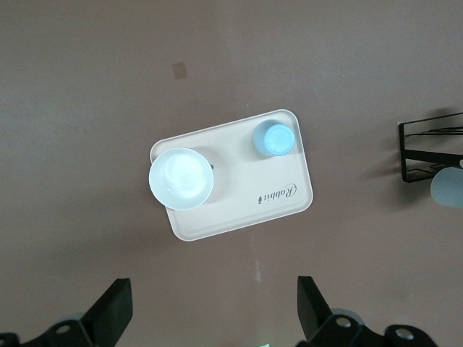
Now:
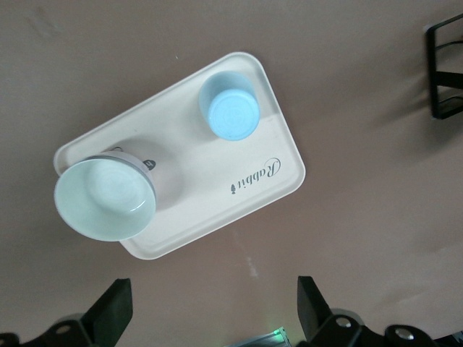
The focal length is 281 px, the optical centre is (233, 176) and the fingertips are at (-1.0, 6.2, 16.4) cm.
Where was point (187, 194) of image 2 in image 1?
[227, 196]
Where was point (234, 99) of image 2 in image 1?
[282, 129]
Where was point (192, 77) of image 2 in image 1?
[254, 118]
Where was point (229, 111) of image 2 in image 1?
[277, 136]
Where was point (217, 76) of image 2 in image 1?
[269, 120]
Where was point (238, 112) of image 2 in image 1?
[282, 137]
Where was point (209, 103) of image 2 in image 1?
[266, 129]
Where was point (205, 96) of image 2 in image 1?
[260, 129]
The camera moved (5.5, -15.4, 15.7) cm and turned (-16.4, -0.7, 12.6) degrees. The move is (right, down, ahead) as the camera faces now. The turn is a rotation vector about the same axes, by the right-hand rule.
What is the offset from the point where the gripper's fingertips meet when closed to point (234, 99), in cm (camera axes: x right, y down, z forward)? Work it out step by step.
Same point in image 1: (282, 129)
Lens distortion: small
With the camera's turn undone = (282, 129) rotated by (16.4, 0.7, -12.6) degrees = (269, 29)
Disparity in y = 29 - 99 = -70 px
Pixels from centre = 29 - 176 = -147 px
Depth = (focal length * move down - pixels from centre * move ahead) / disparity = (281 * (-15.4) - (-147) * 15.7) / (-70) = (-4327.4 - (-2307.9)) / (-70) = -2019.5 / (-70) = 28.9 cm
Right of the camera = (x - centre x) * depth / focal length = (234 - 233) * 28.9 / 281 = 0.1 cm
Down from the camera = (y - centre y) * depth / focal length = (99 - 176) * 28.9 / 281 = -7.9 cm
Offset = (right, down, depth) - fingertips = (0.1, -7.9, 28.9) - (-1.0, 6.2, 16.4) = (1.1, -14.1, 12.5) cm
Would closing now pinch that exact spot? no
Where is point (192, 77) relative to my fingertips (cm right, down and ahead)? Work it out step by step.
Same point in image 1: (254, 118)
Lens distortion: small
With the camera's turn undone = (254, 118) rotated by (16.4, 0.7, -12.6) degrees = (236, 23)
Disparity in y = 23 - 77 = -54 px
Pixels from centre = 23 - 176 = -153 px
Depth = (focal length * move down - pixels from centre * move ahead) / disparity = (281 * (-15.4) - (-153) * 15.7) / (-54) = (-4327.4 - (-2402.1)) / (-54) = -1925.3 / (-54) = 35.7 cm
Right of the camera = (x - centre x) * depth / focal length = (192 - 233) * 35.7 / 281 = -5.2 cm
Down from the camera = (y - centre y) * depth / focal length = (77 - 176) * 35.7 / 281 = -12.6 cm
Offset = (right, down, depth) - fingertips = (-5.2, -12.6, 35.7) - (-1.0, 6.2, 16.4) = (-4.2, -18.8, 19.3) cm
Would closing now pinch that exact spot? no
